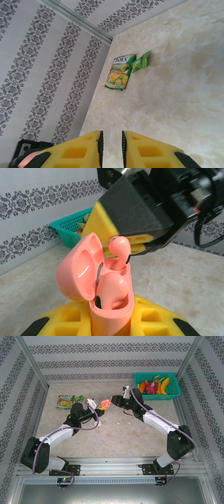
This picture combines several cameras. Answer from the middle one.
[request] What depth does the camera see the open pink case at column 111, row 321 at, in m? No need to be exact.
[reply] 0.06 m
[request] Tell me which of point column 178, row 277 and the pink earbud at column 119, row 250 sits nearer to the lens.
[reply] The pink earbud at column 119, row 250
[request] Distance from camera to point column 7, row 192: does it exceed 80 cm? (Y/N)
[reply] N
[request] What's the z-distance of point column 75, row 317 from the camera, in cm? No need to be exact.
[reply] 7 cm
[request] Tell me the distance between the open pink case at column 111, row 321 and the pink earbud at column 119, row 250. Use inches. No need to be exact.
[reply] 2 in
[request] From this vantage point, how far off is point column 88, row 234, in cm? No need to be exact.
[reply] 9 cm
